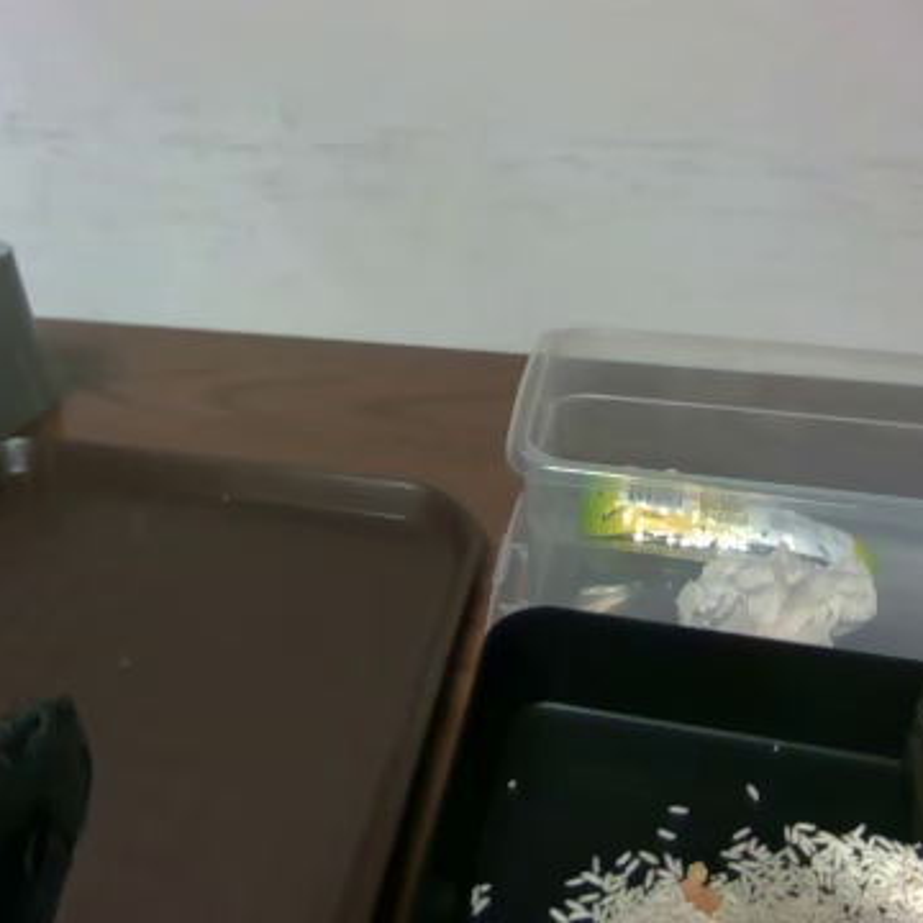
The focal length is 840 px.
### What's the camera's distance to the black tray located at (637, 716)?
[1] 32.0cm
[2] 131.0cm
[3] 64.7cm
[1]

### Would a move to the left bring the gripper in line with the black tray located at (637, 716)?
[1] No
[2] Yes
[1]

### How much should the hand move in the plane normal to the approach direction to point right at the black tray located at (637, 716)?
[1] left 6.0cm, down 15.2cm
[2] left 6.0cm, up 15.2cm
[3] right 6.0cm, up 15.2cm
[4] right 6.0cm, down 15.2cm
[4]

